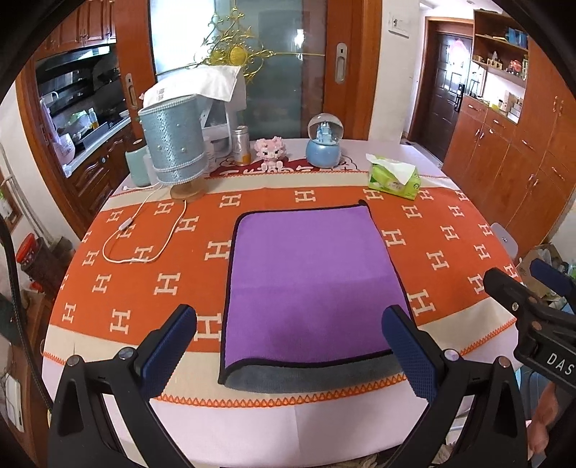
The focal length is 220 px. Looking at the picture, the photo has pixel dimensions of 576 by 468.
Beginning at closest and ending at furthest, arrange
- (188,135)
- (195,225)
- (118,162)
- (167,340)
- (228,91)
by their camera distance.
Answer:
1. (167,340)
2. (188,135)
3. (195,225)
4. (228,91)
5. (118,162)

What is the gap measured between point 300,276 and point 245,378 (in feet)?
0.60

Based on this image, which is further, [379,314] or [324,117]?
[324,117]

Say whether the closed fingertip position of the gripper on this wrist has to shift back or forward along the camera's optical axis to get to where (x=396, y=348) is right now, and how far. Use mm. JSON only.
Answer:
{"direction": "back", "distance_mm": 40}

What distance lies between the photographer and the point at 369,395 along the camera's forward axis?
23.1 cm

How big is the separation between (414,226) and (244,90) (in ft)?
2.18

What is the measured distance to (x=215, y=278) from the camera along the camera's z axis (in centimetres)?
35.9

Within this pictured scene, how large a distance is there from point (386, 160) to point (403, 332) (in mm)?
531

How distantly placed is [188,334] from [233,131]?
569 millimetres

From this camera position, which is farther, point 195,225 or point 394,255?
point 195,225

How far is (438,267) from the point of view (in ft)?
1.20

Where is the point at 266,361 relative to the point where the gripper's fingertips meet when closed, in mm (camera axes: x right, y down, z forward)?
(-26, 116, 125)

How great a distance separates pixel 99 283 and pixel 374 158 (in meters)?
0.70

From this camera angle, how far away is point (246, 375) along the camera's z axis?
9.39 inches

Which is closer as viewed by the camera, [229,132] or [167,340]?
[167,340]

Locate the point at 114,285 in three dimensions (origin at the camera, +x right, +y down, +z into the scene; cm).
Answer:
(-34.1, 8.2, 33.6)

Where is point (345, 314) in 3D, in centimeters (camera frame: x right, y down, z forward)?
(8.8, 10.5, 31.2)

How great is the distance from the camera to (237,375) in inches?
9.25

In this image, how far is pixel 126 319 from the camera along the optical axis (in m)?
0.29

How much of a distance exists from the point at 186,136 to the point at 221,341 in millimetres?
388

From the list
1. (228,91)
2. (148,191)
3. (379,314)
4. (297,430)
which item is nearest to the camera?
(297,430)

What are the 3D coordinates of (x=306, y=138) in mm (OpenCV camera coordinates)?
(73, -392, 759)

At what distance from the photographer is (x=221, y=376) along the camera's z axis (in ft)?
0.75

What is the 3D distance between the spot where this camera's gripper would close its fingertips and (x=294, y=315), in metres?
0.20

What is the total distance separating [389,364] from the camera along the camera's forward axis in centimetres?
24.2

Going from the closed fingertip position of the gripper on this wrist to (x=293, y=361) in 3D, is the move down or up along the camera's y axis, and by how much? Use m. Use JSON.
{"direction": "down", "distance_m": 0.122}

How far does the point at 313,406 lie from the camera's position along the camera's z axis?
226 millimetres
